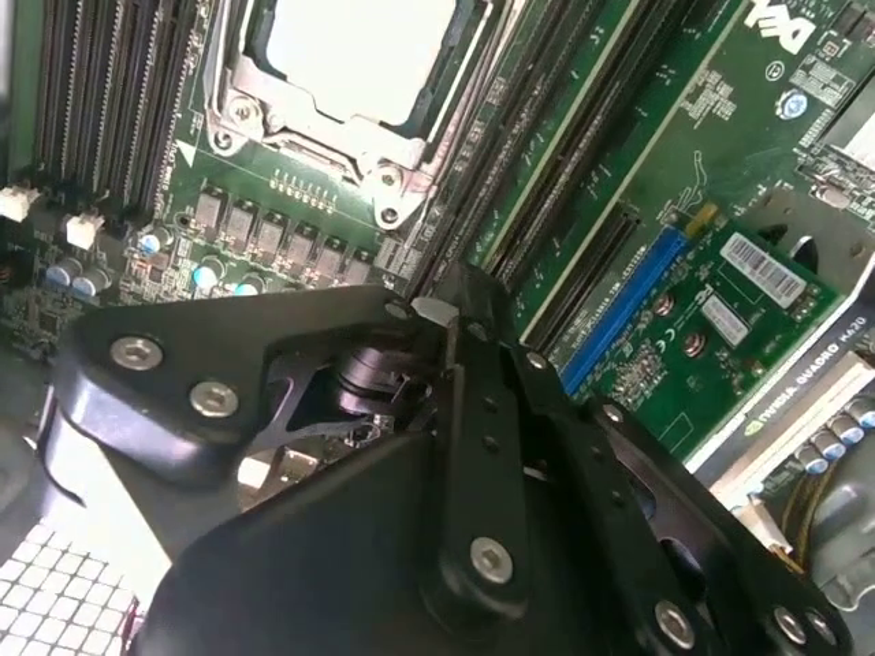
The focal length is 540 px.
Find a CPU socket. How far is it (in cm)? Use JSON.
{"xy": [365, 92], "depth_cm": 15.3}
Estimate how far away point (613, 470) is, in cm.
9.4
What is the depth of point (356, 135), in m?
0.16
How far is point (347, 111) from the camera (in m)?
0.16
